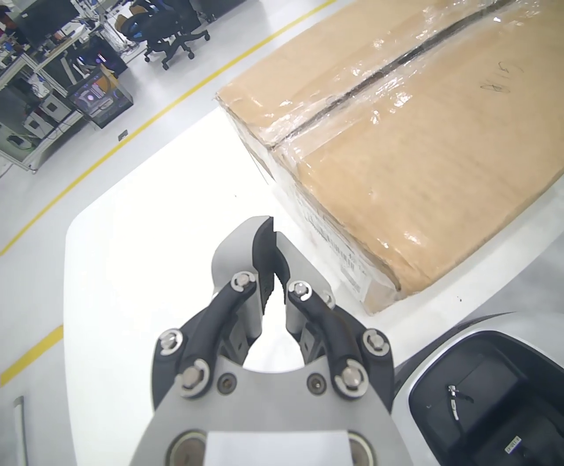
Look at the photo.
Is distance camera to the point at (120, 115) smaller than 500 centimeters?
Answer:
yes
Is distance camera to the point at (416, 329) smaller than 9 centimeters?
Answer:
no
Is distance camera to the point at (132, 421) smaller than 20 centimeters?
Answer:
no
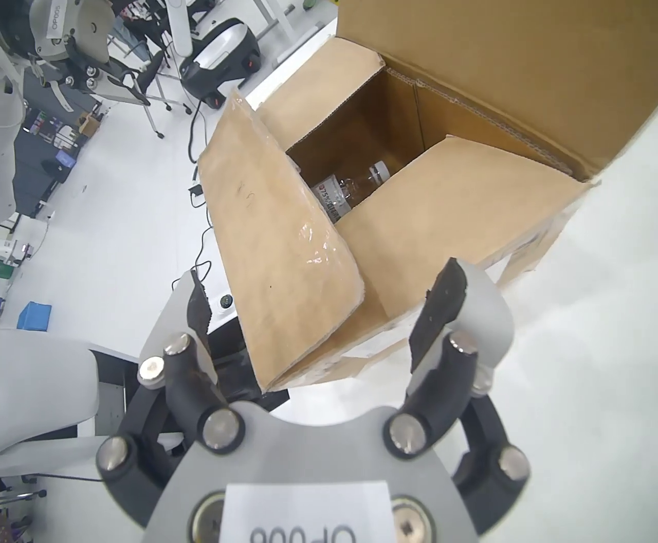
Is distance camera to the point at (383, 239) smaller than 30 centimeters?
Answer:
yes
Is distance camera to the point at (524, 224) smaller than 28 centimeters?
Answer:
yes
Is distance camera to the point at (80, 135) smaller than 190 centimeters?
Answer:
no
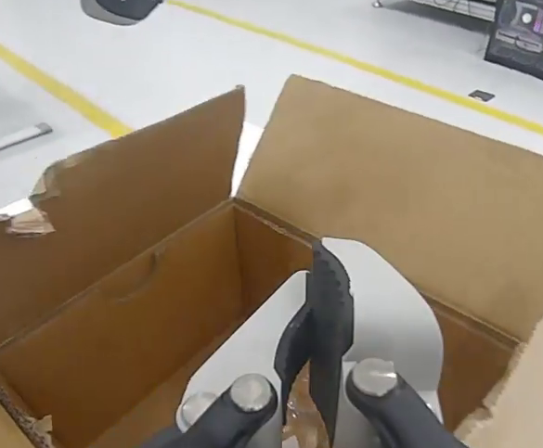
Is distance camera to the box seen at (437, 200) smaller than 70 centimeters?
Answer:
yes
Is distance camera to the point at (278, 51) smaller than 140 centimeters?
Answer:
no
Is distance camera to the point at (177, 248) smaller than 56 centimeters?
Answer:
yes
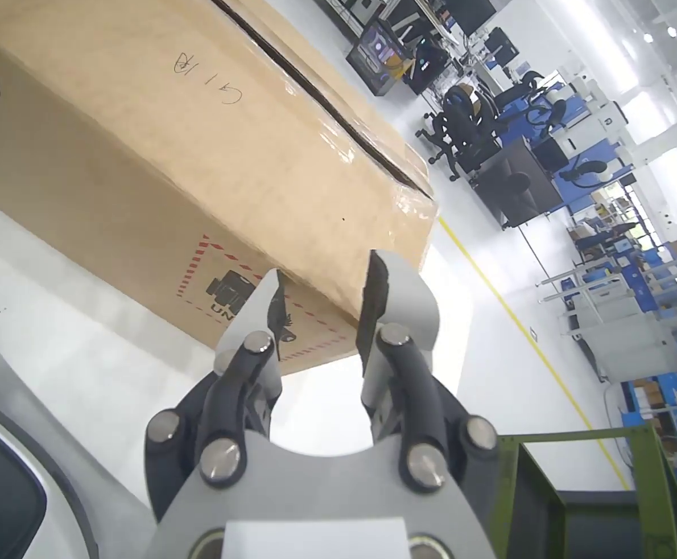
Is distance camera to the point at (276, 434) smaller than 10 centimeters?
Answer:
no
Is distance camera to the point at (448, 138) smaller than 100 centimeters?
Answer:
no
Is distance camera to the point at (538, 188) smaller than 200 centimeters?
Answer:
no
